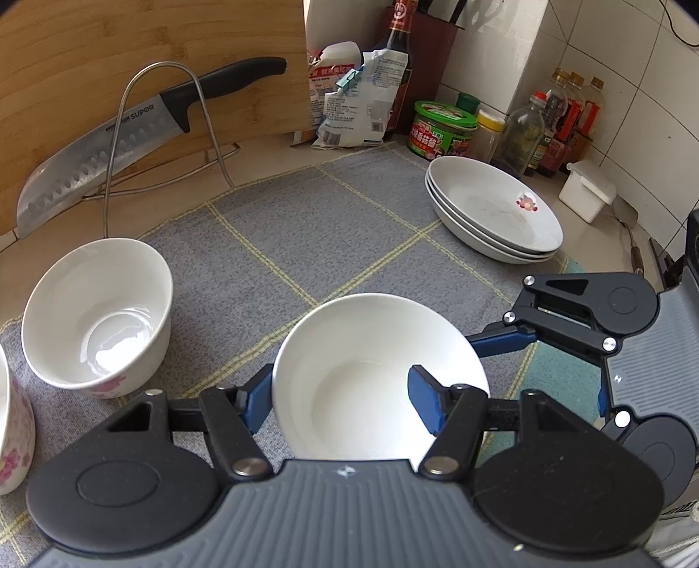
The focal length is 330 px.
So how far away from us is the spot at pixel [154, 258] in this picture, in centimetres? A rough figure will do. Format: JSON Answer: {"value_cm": 18}
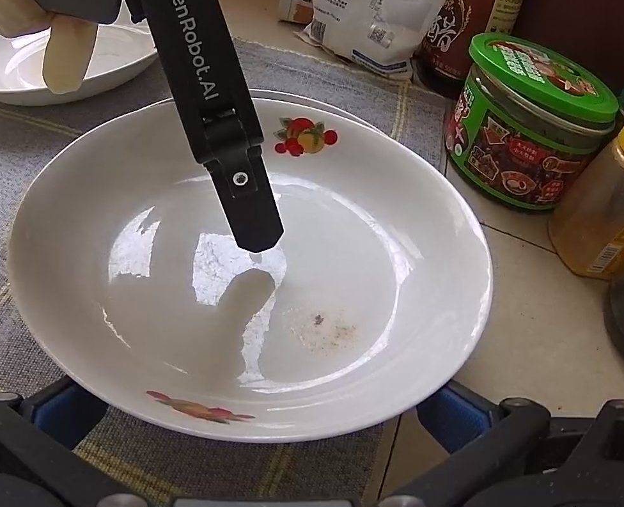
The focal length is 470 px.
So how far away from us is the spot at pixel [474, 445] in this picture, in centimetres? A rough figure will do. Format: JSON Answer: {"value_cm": 7}
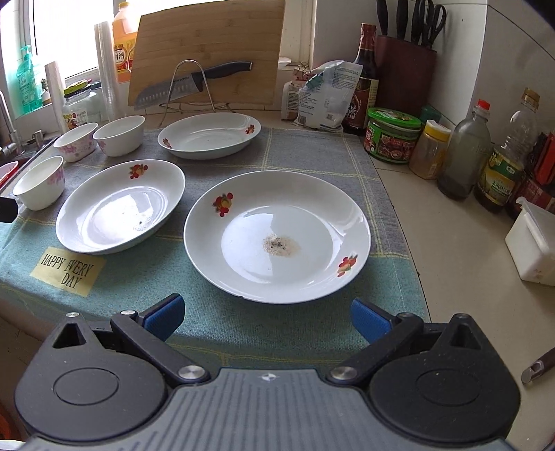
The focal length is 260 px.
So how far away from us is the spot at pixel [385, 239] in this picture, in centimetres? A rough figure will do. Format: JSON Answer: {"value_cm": 28}
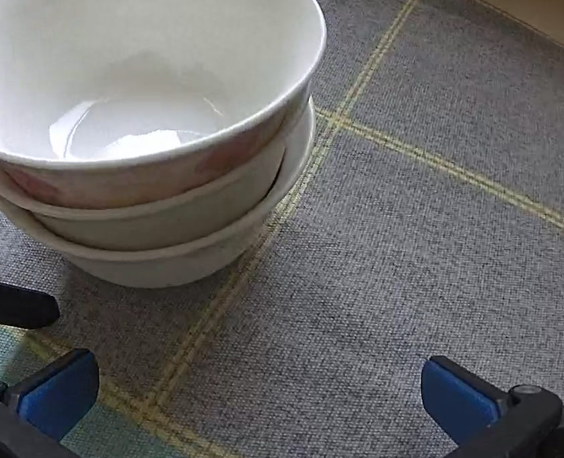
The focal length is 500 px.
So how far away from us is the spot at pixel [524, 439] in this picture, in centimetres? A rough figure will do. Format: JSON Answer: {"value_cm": 7}
